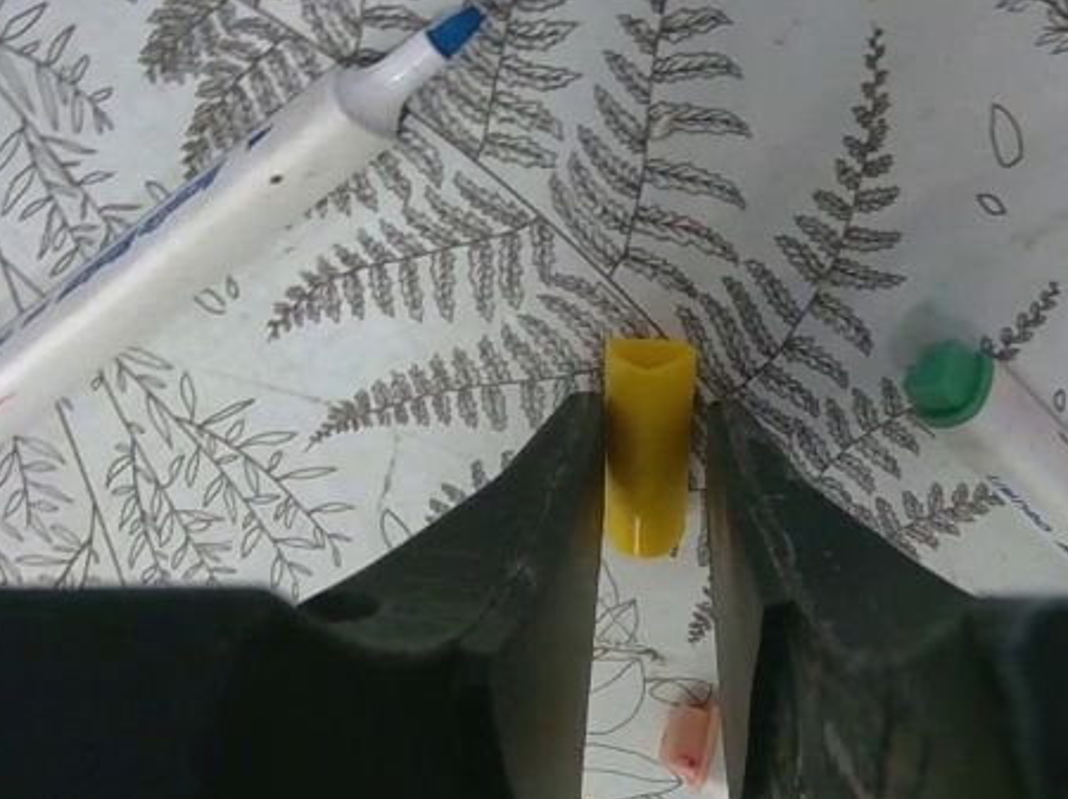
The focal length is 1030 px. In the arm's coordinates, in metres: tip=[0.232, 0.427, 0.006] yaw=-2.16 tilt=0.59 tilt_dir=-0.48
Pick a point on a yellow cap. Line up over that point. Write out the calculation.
Yellow cap: pixel (653, 366)
Where the gripper would land: (653, 414)
Error right in the image ≈ 0.001 m
Error up in the image ≈ 0.011 m
Image right, in the arm's axes = (cos(yaw), sin(yaw)) = (cos(-2.16), sin(-2.16)) = (-0.556, -0.831)
Image up, in the arm's axes = (-sin(yaw), cos(yaw)) = (0.831, -0.556)
Move = error right × image right + error up × image up = 0.001 × (-0.556, -0.831) + 0.011 × (0.831, -0.556) = (0.009, -0.007) m
Target = tip + move = (0.232, 0.427) + (0.009, -0.007) = (0.241, 0.420) m
Distance to move = √(0.009² + (-0.007)²) = 0.011 m
Lined up to begin with (within 0.02 m)? 0.011 < 0.02, so yes
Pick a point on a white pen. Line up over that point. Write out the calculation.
White pen: pixel (226, 212)
Where the gripper would land: (653, 414)
Error right in the image ≈ -0.057 m
Error up in the image ≈ 0.031 m
Image right, in the arm's axes = (cos(yaw), sin(yaw)) = (cos(-2.16), sin(-2.16)) = (-0.556, -0.831)
Image up, in the arm's axes = (-sin(yaw), cos(yaw)) = (0.831, -0.556)
Move = error right × image right + error up × image up = -0.057 × (-0.556, -0.831) + 0.031 × (0.831, -0.556) = (0.057, 0.030) m
Target = tip + move = (0.232, 0.427) + (0.057, 0.030) = (0.289, 0.457) m
Distance to move = √(0.057² + 0.030²) = 0.064 m
Lined up to begin with (within 0.02 m)? 0.064 ≥ 0.02, so no
